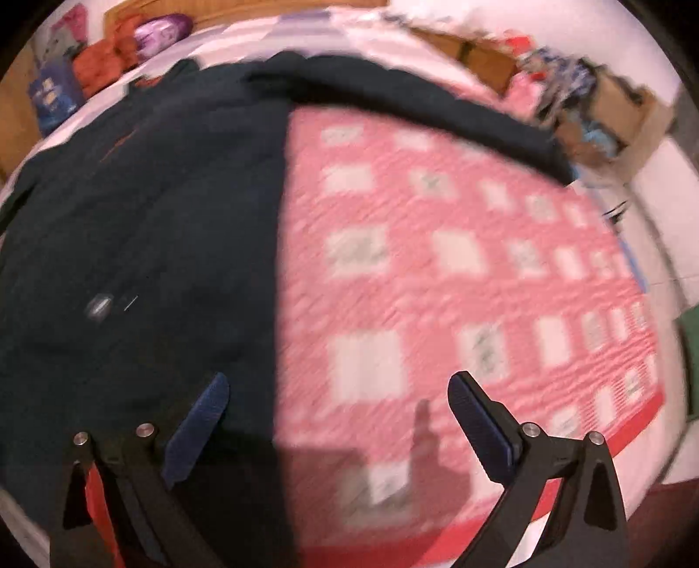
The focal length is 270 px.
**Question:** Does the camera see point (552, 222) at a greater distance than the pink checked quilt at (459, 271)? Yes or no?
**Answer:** Yes.

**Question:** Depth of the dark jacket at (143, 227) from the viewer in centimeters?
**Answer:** 18.6cm.

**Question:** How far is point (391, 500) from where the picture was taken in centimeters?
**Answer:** 12.4cm.

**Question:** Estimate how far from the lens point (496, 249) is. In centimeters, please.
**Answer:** 22.5cm.

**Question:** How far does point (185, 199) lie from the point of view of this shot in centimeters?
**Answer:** 20.2cm.

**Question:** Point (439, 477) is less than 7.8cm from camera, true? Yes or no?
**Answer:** No.

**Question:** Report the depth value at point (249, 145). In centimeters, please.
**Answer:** 24.3cm.

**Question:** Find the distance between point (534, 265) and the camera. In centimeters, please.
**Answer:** 22.3cm.

